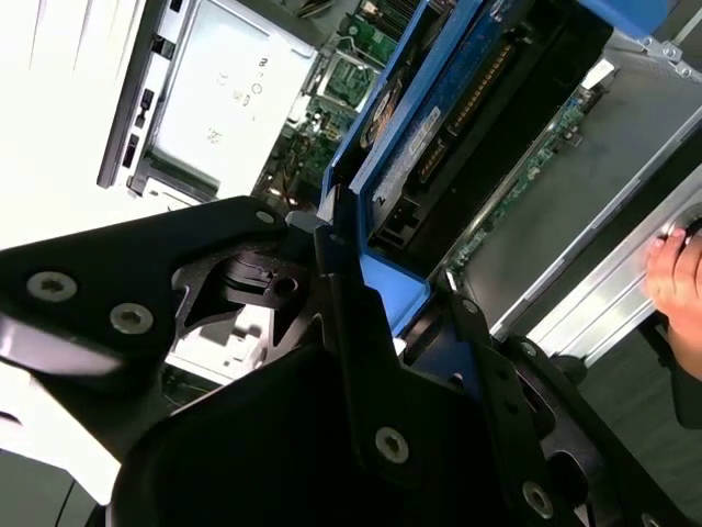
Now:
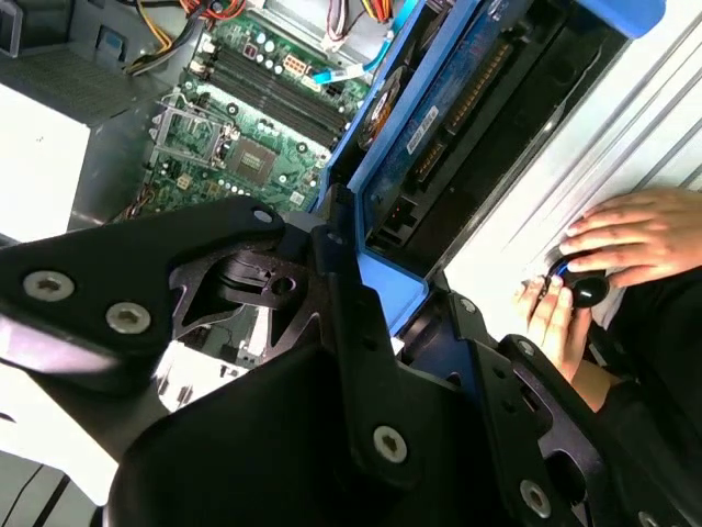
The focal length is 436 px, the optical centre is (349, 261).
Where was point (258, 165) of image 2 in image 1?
hidden
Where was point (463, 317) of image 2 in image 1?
on the gripper
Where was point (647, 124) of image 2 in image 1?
out of view
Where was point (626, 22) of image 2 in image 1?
moved
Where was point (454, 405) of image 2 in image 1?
on the gripper
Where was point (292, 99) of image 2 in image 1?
hidden
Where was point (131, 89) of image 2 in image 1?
[311, 28]
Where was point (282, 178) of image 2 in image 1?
hidden
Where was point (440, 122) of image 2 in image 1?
moved
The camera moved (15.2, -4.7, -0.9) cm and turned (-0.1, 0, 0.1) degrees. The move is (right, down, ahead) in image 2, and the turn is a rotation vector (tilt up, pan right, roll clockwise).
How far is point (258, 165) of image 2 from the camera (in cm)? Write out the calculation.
Match in image 1: hidden, so can't triangulate
Estimated depth ≈ 43.9 cm
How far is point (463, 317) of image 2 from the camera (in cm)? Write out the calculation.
Match in image 1: it moves with the camera, so can't triangulate
Estimated depth ≈ 12.1 cm
